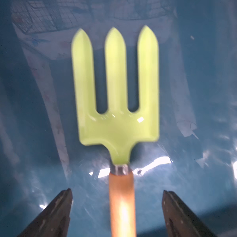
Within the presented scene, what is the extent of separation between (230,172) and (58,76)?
186mm

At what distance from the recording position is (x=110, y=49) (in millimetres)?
111

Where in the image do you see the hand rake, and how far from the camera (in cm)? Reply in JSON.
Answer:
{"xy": [116, 126], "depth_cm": 11.8}

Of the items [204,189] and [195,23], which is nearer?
[195,23]

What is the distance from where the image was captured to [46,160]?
12.1 cm

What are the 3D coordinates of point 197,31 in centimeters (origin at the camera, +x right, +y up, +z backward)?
(6.6, 6.9, -11.5)

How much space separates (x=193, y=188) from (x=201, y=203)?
20 millimetres

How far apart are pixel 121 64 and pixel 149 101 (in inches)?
1.50

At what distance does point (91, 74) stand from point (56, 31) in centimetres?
4.3

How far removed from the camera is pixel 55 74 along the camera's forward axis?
0.113 metres

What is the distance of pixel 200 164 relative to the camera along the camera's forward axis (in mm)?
133

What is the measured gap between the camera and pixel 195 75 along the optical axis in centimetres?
12.0

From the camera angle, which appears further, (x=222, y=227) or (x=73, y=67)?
(x=222, y=227)

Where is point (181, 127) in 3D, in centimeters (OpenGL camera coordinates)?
(5.9, -0.8, -12.6)

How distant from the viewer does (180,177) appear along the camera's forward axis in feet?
0.440

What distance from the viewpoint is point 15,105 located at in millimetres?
114

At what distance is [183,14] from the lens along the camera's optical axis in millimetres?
112
